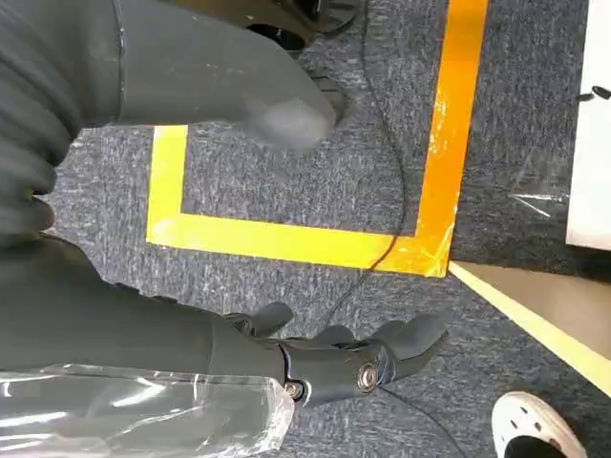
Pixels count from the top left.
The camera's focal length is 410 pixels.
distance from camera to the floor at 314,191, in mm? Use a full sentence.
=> In camera coordinates, the floor at 314,191 has a depth of 728 mm.
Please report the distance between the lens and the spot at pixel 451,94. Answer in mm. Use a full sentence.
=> Looking through the camera, the spot at pixel 451,94 is about 677 mm away.
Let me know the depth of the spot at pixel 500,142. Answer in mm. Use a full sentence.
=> Relative to the camera, the spot at pixel 500,142 sits at a depth of 666 mm.
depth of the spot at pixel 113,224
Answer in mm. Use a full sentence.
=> In camera coordinates, the spot at pixel 113,224 has a depth of 802 mm.
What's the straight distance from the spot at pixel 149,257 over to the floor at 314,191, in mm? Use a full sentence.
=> Between the spot at pixel 149,257 and the floor at 314,191, the distance is 334 mm.
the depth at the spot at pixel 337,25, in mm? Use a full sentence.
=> Measured from the camera, the spot at pixel 337,25 is 698 mm away.
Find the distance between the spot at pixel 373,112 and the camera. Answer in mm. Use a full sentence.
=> Along the camera's viewing axis, the spot at pixel 373,112 is 702 mm out.
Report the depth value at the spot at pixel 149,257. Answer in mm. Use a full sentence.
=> The spot at pixel 149,257 appears at a camera distance of 791 mm.
